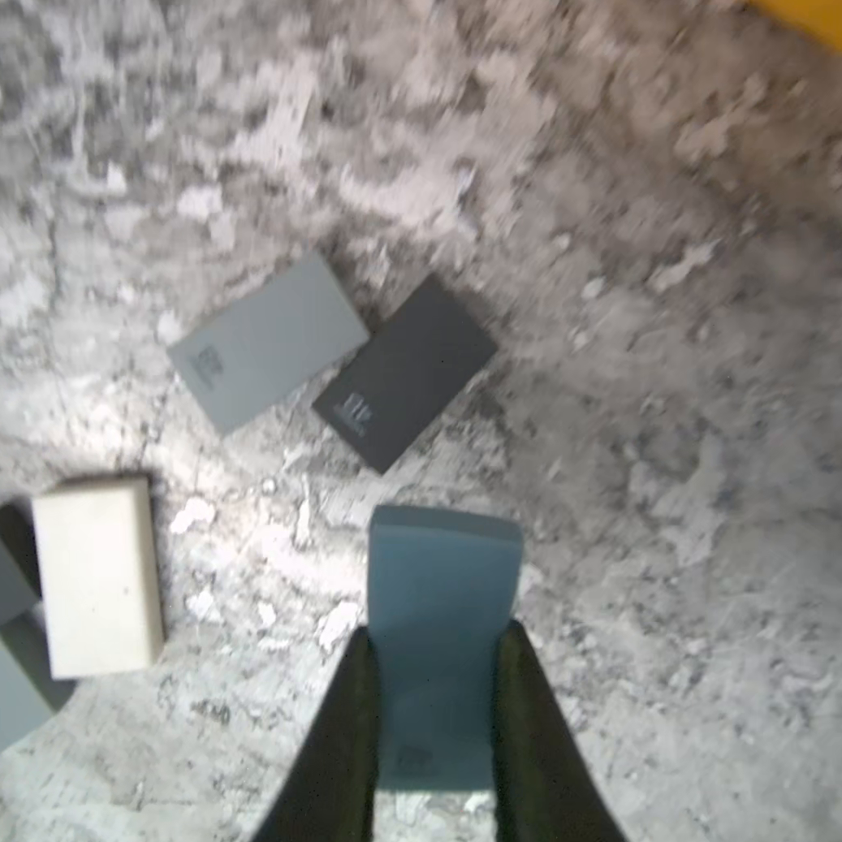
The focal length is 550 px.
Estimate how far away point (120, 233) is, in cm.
14.2
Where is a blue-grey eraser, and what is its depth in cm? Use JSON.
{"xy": [442, 566], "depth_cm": 8.4}
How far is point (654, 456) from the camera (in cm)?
15.5
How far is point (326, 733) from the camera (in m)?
0.070
